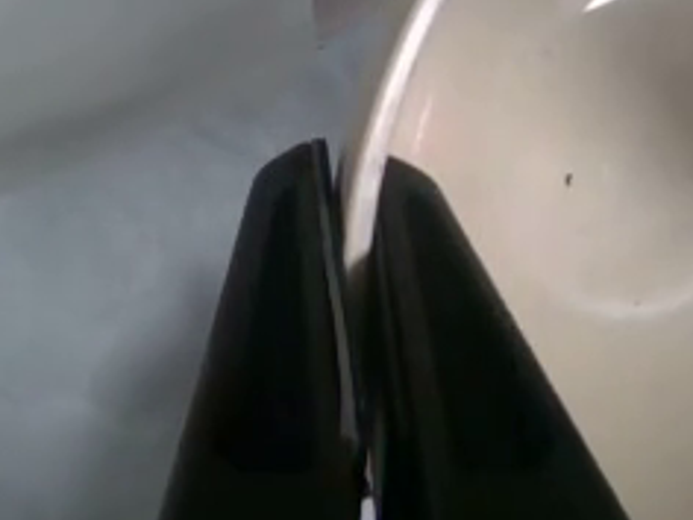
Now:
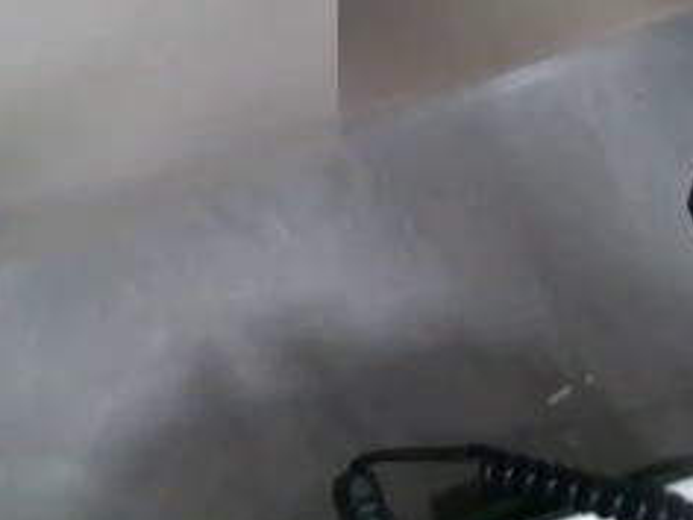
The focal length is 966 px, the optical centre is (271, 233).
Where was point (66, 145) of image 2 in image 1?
[30, 73]
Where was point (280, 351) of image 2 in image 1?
hidden
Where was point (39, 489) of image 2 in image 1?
[46, 424]
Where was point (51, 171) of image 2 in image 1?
[20, 102]
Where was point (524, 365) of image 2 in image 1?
hidden
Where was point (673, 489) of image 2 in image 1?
hidden
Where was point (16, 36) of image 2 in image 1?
out of view
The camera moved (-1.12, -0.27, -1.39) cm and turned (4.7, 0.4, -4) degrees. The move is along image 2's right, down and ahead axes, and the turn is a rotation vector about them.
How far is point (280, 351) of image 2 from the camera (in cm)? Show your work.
Match in image 1: hidden, so can't triangulate
Depth by eye ≈ 71.9 cm
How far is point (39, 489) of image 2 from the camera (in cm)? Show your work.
Match in image 1: (46, 424)
Lens distortion: small
Without the rotation = (46, 424) rotated by (-4.7, -0.4, 4) degrees = (19, 491)
Shift in x = 19 − 39 = -20 px
Pixels from centre = 19 − 271 = -252 px
Depth = (focal length × move right − pixels from centre × move ahead) / shift = (966 × (-1.12) − (-252) × (-1.39)) / (-20) = (-1081.92 − 350.28) / (-20) = -1432.2 / (-20) = 71.6 cm
